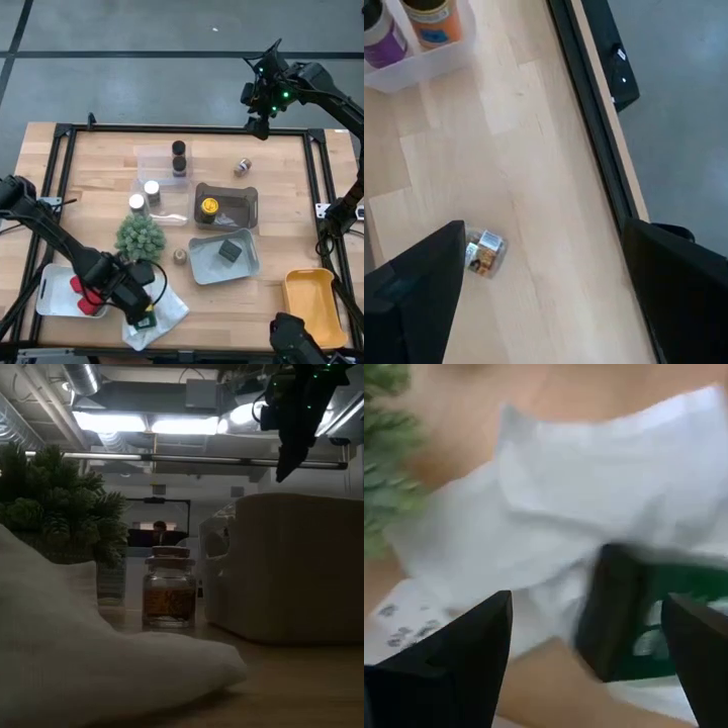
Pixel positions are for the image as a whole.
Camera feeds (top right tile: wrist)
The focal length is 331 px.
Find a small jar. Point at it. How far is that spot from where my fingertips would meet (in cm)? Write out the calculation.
Where the fingertips would meet: pixel (539, 238), depth: about 10.9 cm
Small jar: pixel (484, 253), depth: about 30.3 cm
Ahead = object depth - fingertip depth = 30.3 - 10.9 = 19.4 cm
Right of the fingertips: about -3.1 cm
Down from the fingertips: about 4.7 cm
Distance = sqrt(ahead^2 + right^2 + down^2) = sqrt(19.4^2 + (-3.1)^2 + 4.7^2) = 20.2 cm
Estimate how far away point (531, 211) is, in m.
0.35
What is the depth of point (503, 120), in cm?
35.6
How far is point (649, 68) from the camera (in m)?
1.27
